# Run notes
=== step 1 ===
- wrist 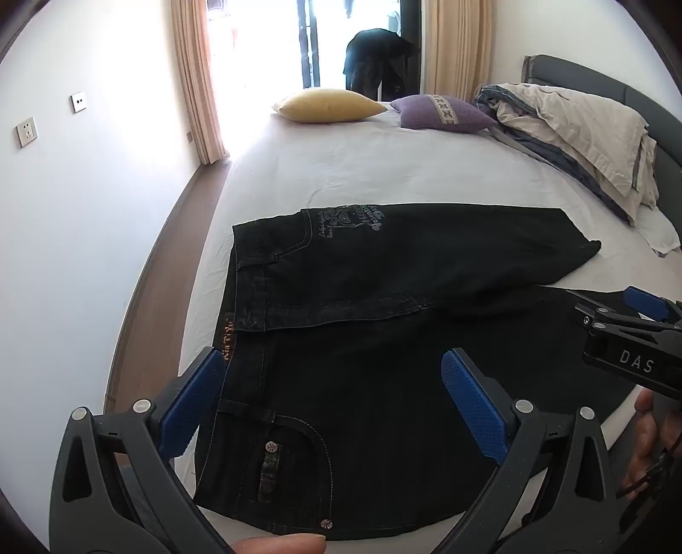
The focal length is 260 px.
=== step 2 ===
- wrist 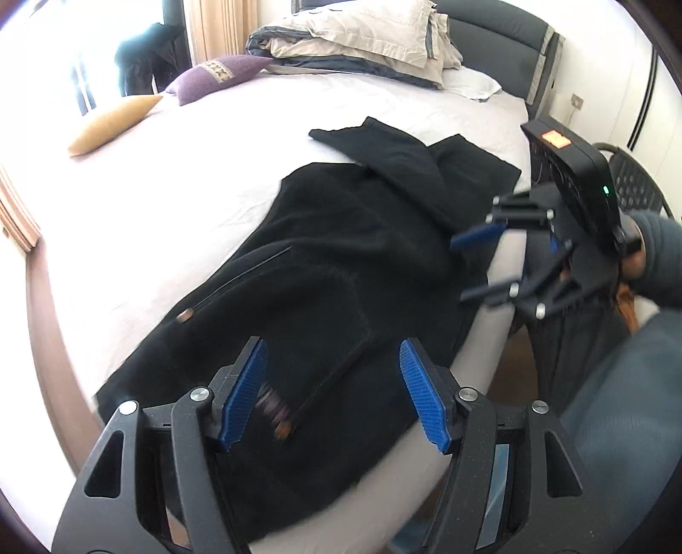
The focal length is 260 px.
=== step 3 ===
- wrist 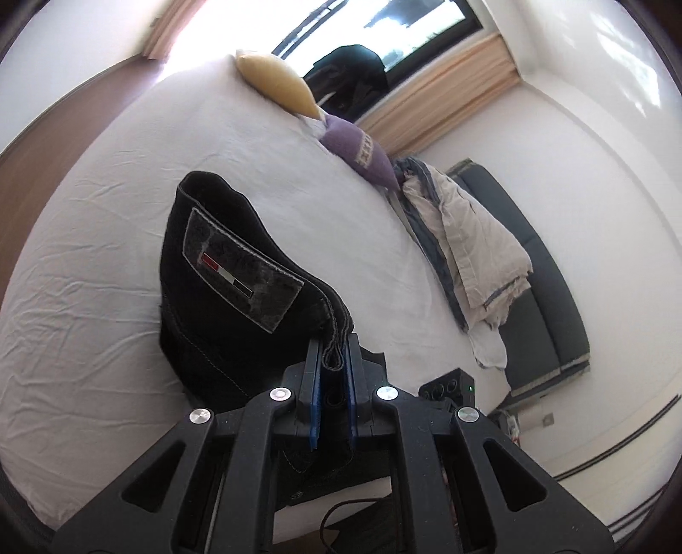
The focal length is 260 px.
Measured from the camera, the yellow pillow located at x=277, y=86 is 86.5 cm away.
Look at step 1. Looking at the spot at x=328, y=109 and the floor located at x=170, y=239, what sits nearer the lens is the spot at x=328, y=109.
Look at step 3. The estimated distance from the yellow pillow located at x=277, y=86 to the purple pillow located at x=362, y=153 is 50.2 cm.
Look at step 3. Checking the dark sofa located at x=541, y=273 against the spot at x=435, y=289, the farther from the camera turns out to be the dark sofa located at x=541, y=273.
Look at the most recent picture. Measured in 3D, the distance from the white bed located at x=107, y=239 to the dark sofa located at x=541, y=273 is 229.7 cm.
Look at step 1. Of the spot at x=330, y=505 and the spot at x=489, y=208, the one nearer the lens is the spot at x=330, y=505.
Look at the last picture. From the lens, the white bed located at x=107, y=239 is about 24.2 cm away.
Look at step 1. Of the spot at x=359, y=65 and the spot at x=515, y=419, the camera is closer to the spot at x=515, y=419.
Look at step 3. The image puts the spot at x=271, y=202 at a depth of 54.9 cm.
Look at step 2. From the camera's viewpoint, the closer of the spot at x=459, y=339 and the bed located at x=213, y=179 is the spot at x=459, y=339.
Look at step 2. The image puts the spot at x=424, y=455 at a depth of 19.2 cm.
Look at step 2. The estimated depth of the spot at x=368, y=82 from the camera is 85.9 cm.
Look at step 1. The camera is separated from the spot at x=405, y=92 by 208.1 cm.
